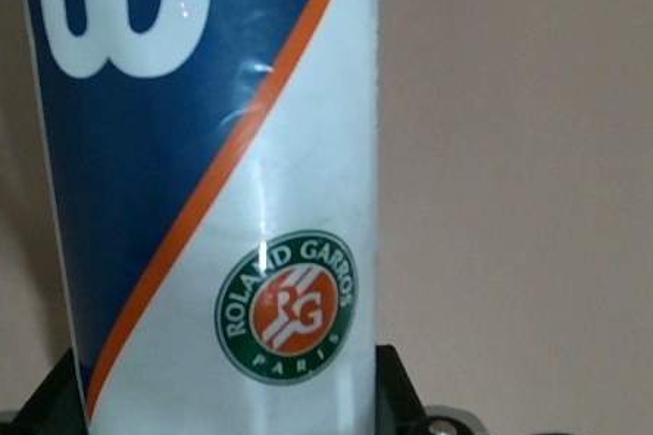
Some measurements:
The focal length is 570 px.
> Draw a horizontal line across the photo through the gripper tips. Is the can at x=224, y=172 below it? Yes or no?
No.
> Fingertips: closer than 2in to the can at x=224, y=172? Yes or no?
No.
